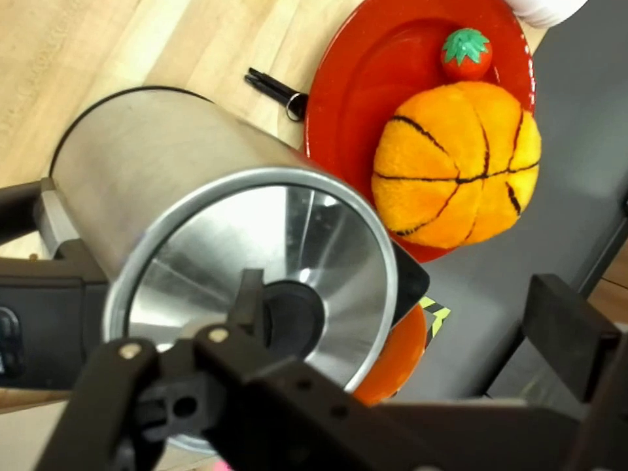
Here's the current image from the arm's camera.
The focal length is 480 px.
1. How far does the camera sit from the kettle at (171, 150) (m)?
0.191 metres
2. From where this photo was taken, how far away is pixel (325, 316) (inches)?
7.4 inches
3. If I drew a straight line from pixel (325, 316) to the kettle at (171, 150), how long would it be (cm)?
9.0 centimetres
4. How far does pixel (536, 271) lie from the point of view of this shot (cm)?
249.7 centimetres
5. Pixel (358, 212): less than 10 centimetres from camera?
no
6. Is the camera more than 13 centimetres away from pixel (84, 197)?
yes
